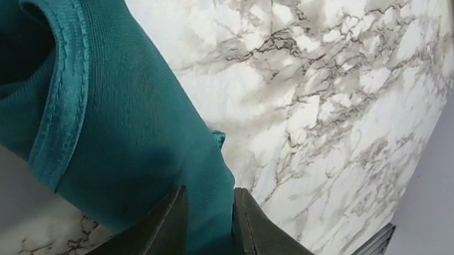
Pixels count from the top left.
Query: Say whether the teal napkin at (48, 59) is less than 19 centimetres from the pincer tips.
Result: yes
